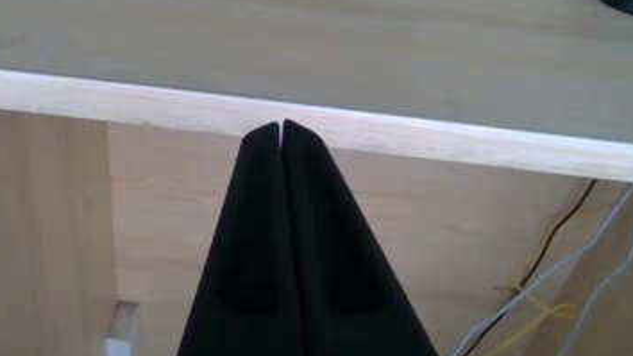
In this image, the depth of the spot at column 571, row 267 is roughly 94.2 centimetres.
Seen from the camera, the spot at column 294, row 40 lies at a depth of 27.4 centimetres.
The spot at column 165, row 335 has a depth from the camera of 97.7 centimetres.
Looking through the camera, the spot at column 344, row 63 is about 26.4 centimetres away.
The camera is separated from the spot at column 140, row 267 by 87.9 centimetres.
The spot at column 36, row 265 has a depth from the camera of 50.2 centimetres.
